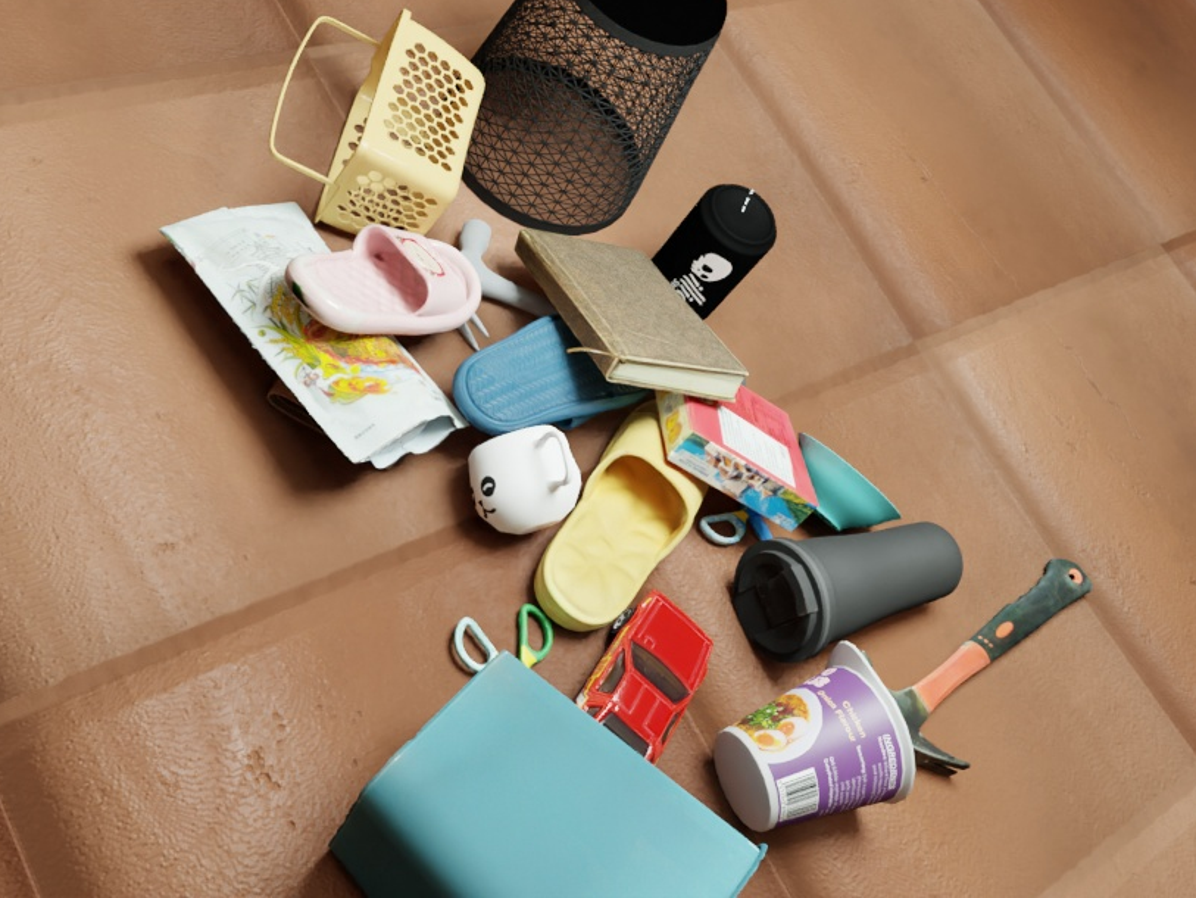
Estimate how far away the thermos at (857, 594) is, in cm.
119.9
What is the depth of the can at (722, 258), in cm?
128.8
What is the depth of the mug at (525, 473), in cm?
109.8
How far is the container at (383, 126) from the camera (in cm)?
121.5
